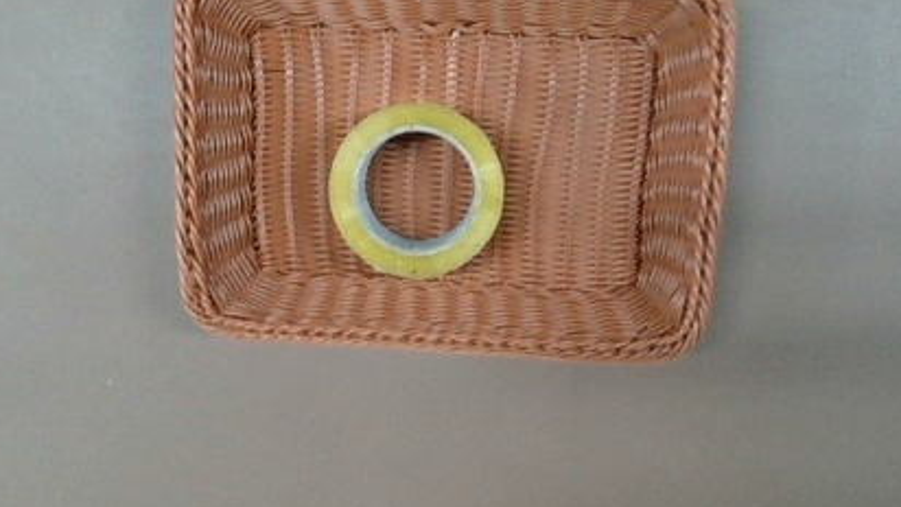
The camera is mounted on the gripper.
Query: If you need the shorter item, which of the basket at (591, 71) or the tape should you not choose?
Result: the basket
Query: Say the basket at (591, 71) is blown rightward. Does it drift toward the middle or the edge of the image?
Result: the edge
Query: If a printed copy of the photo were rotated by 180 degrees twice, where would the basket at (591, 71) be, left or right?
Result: right
